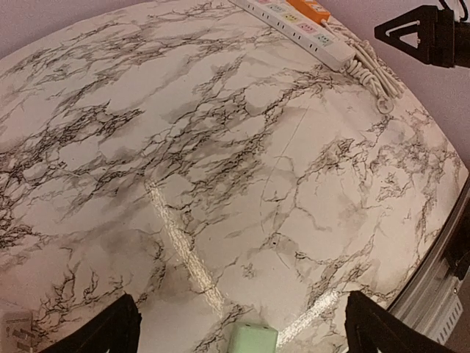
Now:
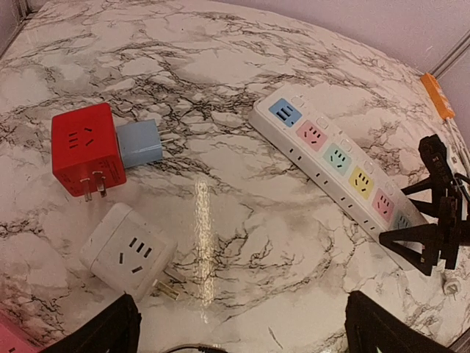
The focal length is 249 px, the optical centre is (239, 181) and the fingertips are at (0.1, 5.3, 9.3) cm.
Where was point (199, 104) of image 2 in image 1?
[13, 170]
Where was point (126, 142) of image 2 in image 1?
out of view
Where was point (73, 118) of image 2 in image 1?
out of view
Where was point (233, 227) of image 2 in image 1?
[61, 272]
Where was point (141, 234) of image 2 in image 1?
out of view
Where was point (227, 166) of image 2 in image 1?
[42, 218]
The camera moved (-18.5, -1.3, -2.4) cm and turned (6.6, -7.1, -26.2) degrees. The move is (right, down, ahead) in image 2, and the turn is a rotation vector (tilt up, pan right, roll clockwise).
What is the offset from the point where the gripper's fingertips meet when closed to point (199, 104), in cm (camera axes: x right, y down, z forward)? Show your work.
In image 1: (13, 170)
Lens distortion: too large to triangulate
Depth: about 29.7 cm
Right of the camera: about -5.0 cm
Down from the camera: about -9.6 cm
From the fingertips = (right, down, depth) - fingertips = (-5.0, -9.6, 29.7) - (0.1, 5.3, 9.3) = (-5.1, -14.9, 20.4) cm
Would closing now pinch that exact spot? no
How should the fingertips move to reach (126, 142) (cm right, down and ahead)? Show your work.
In image 1: out of view, so can't triangulate
Depth: about 22.1 cm
Right of the camera: about -10.9 cm
Down from the camera: about -3.8 cm
From the fingertips = (right, down, depth) - fingertips = (-10.9, -3.8, 22.1) - (0.1, 5.3, 9.3) = (-11.0, -9.1, 12.8) cm
Would closing now pinch that exact spot? no
